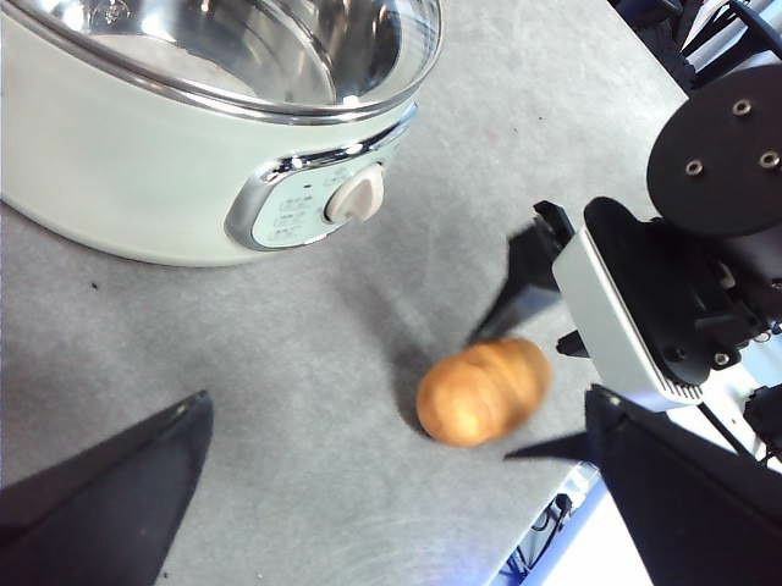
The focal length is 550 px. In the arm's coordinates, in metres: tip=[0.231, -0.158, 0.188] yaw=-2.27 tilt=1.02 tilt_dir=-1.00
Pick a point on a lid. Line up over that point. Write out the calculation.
Lid: at (302, 57)
Going straight down, the gripper lands at: (234, 538)
Error right in the picture ≈ -0.015 m (measured in the arm's xy plane; from this camera angle, the point appears right of the landing spot)
Error up in the picture ≈ 0.297 m
Picture right, in the arm's axes = (cos(yaw), sin(yaw)) = (cos(-2.27), sin(-2.27)) = (-0.644, -0.765)
Picture up, in the arm's axes = (-sin(yaw), cos(yaw)) = (0.765, -0.644)
Move = error right × picture right + error up × picture up = -0.015 × (-0.644, -0.765) + 0.297 × (0.765, -0.644) = (0.237, -0.180) m
Target = tip + move = (0.231, -0.158) + (0.237, -0.180) = (0.468, -0.338) m
Length of the move = √(0.237² + (-0.180)²) = 0.298 m
Lined up to begin with (within 0.02 m)? 0.298 ≥ 0.02, so no
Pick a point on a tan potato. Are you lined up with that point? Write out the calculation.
Tan potato: at (486, 387)
Going straight down, the gripper lands at: (234, 538)
Error right in the picture ≈ 0.125 m
Error up in the picture ≈ 0.084 m
Picture right, in the arm's axes = (cos(yaw), sin(yaw)) = (cos(-2.27), sin(-2.27)) = (-0.644, -0.765)
Picture up, in the arm's axes = (-sin(yaw), cos(yaw)) = (0.765, -0.644)
Move = error right × picture right + error up × picture up = 0.125 × (-0.644, -0.765) + 0.084 × (0.765, -0.644) = (-0.016, -0.150) m
Target = tip + move = (0.231, -0.158) + (-0.016, -0.150) = (0.215, -0.308) m
Length of the move = √((-0.016)² + (-0.150)²) = 0.151 m
Lined up (within 0.02 m)? 0.151 ≥ 0.02, so no
